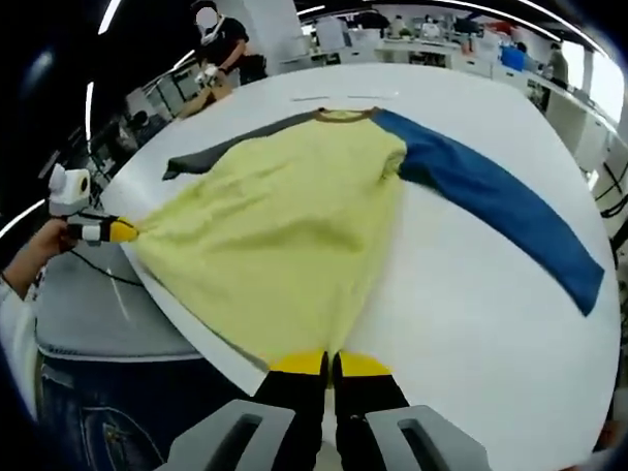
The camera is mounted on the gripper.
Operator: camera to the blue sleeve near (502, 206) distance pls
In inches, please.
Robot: The distance between the lens and the blue sleeve near (502, 206) is 6.8 inches.
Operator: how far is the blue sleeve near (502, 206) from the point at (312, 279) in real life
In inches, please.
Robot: Taking depth into account, the point at (312, 279) and the blue sleeve near (502, 206) are 8.6 inches apart.
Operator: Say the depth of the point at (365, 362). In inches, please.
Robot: From the viewpoint of this photo, the point at (365, 362) is 3.5 inches away.
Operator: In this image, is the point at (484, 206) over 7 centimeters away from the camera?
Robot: yes
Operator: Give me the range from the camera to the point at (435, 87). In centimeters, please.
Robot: From the lens, the point at (435, 87) is about 43.0 centimeters away.
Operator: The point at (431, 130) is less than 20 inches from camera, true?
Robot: yes
